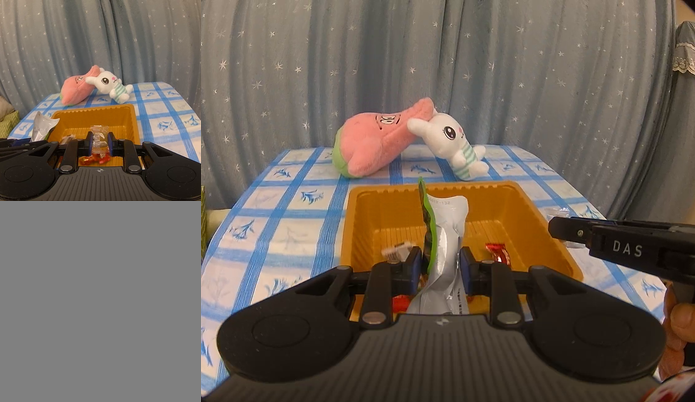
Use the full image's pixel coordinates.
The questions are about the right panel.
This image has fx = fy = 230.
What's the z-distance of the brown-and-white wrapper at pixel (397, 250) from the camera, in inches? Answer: 11.3in
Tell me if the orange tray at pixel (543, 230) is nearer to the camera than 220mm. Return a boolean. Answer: false
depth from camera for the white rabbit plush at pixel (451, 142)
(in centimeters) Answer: 43.8cm
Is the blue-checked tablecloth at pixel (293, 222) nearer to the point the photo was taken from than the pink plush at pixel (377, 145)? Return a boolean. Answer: true
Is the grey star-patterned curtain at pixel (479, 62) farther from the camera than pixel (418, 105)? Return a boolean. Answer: true
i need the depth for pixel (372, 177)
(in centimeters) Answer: 48.4cm
